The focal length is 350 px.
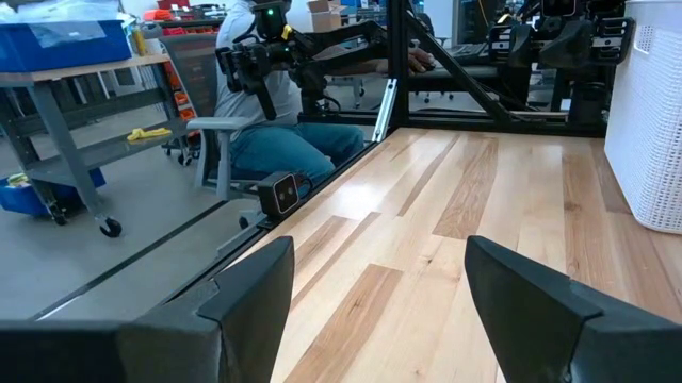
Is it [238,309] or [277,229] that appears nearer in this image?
[238,309]

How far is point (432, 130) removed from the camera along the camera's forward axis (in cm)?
73.2

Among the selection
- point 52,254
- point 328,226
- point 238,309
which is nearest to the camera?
point 238,309

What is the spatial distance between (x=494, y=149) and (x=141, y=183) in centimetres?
237.0

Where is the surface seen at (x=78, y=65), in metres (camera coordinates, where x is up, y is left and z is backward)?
(0.539, 1.120, -1.431)

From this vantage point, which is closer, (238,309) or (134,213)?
(238,309)

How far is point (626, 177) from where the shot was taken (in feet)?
1.37

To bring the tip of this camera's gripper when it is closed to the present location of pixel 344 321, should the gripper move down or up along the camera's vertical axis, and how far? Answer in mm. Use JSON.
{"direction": "down", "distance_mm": 90}

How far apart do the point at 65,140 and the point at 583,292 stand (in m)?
2.00

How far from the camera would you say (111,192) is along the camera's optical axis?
7.313ft

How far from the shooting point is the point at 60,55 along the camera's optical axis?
1.38m

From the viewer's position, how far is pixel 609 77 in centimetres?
57.6

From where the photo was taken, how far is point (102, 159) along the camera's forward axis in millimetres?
1700

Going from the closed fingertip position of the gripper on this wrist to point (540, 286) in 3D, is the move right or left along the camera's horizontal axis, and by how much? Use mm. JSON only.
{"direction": "right", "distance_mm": 29}

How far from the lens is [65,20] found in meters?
1.35

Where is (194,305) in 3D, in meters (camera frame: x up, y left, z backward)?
(-0.021, 0.028, -0.064)

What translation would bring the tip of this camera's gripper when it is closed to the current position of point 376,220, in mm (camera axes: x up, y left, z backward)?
(-15, -28, -322)

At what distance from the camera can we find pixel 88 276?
4.740ft

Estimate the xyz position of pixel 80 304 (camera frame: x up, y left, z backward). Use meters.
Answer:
(-0.422, 1.008, -1.298)

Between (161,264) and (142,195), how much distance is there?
0.85 m

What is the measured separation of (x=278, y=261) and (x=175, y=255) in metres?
1.65

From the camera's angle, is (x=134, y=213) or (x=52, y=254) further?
(x=134, y=213)

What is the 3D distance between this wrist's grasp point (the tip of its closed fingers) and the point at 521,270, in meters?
0.04

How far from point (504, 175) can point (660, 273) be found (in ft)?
0.77

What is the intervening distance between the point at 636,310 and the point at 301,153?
78.5cm

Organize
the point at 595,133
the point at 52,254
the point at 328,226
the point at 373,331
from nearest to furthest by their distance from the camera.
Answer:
the point at 373,331 → the point at 328,226 → the point at 595,133 → the point at 52,254

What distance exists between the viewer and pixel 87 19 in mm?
1405
